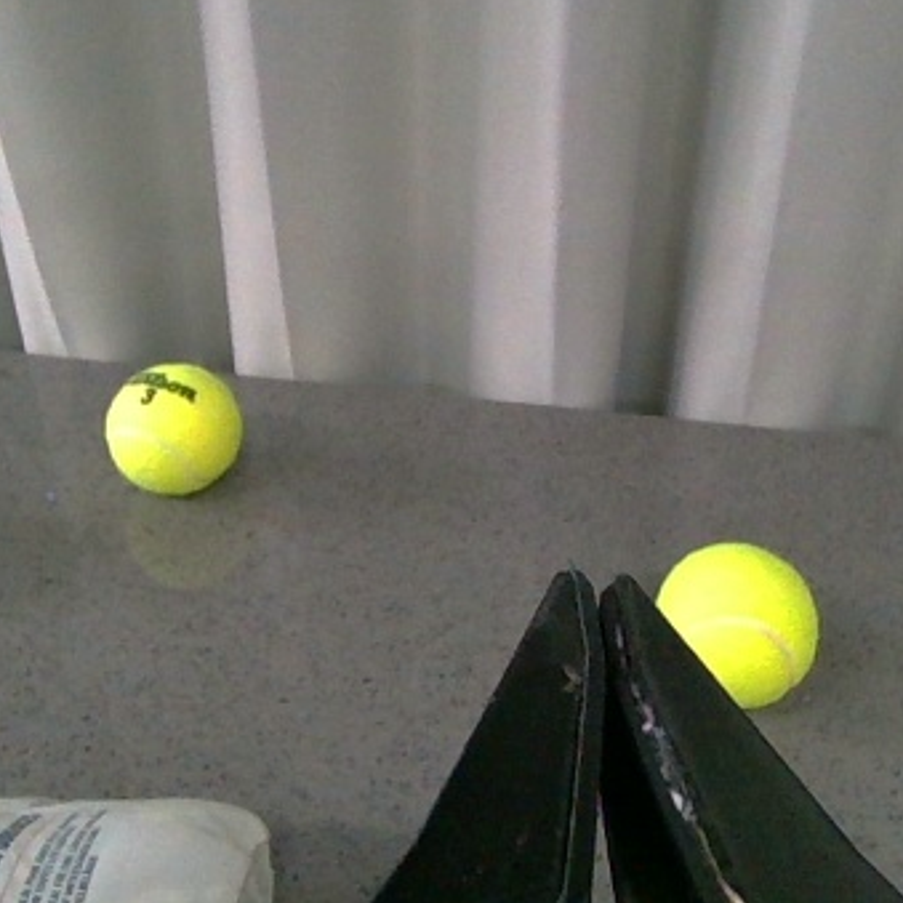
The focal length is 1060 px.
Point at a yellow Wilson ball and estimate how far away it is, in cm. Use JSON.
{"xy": [739, 603], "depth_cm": 41.9}
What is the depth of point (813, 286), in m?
0.602
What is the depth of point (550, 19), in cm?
54.0
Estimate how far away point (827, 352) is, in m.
0.630
